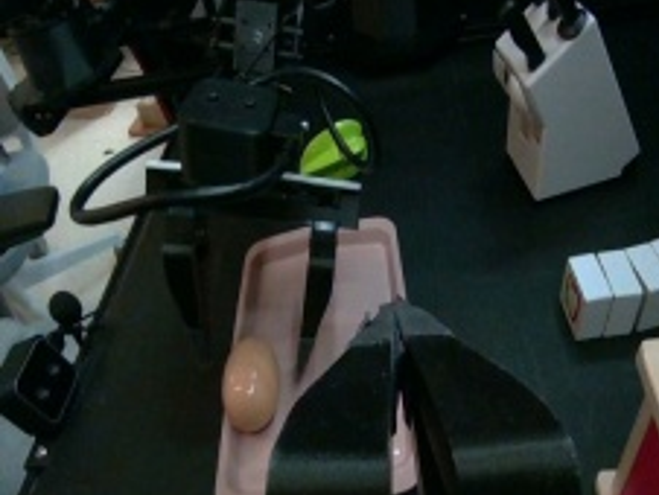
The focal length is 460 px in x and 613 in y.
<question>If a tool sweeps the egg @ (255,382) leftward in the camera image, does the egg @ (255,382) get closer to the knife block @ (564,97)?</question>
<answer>no</answer>
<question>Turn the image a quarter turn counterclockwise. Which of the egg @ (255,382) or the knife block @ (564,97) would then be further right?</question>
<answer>the egg</answer>
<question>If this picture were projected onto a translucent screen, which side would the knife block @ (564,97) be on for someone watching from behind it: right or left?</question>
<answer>left</answer>
